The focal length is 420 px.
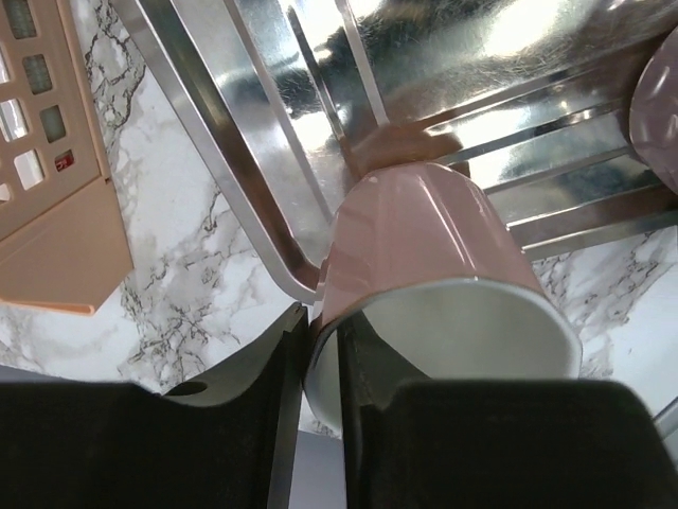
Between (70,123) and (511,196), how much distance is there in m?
0.216

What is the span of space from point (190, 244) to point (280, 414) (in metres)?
0.181

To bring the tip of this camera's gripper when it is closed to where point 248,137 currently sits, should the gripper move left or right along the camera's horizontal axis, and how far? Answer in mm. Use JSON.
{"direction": "left", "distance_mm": 40}

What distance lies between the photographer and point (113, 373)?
12.71 inches

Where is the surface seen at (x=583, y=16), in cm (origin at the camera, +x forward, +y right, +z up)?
(16.6, 9.7, 9.8)

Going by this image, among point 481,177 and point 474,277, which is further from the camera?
point 481,177

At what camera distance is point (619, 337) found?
0.257 meters

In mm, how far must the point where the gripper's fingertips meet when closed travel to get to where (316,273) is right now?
97

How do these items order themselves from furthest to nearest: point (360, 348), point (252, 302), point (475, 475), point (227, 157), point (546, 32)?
1. point (252, 302)
2. point (227, 157)
3. point (546, 32)
4. point (360, 348)
5. point (475, 475)

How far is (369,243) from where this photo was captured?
125mm

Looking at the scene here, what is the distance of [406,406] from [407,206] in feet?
0.356

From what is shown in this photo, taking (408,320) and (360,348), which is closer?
(360,348)

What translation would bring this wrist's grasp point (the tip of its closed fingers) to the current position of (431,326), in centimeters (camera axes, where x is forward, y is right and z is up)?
(2.2, 4.4, -0.9)

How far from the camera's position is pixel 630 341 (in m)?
0.258

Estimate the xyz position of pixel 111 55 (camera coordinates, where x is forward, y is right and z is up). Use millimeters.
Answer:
(191, -108, 95)

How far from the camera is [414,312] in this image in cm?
17.2

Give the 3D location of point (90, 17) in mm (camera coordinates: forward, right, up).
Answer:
(183, -112, 108)

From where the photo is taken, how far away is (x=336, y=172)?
0.696 feet

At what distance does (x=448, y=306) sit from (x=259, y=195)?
0.370 feet

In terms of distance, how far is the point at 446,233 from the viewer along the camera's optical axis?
0.397 feet

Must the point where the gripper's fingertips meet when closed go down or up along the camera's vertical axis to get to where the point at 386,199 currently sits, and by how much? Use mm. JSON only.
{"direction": "up", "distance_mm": 39}

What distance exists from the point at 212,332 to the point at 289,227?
0.107m

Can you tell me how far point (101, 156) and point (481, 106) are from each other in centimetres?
19.1

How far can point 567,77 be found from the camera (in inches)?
7.02

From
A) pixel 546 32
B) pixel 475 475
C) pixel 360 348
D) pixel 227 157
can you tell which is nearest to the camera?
pixel 475 475

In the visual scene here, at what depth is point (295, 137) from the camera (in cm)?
20.4
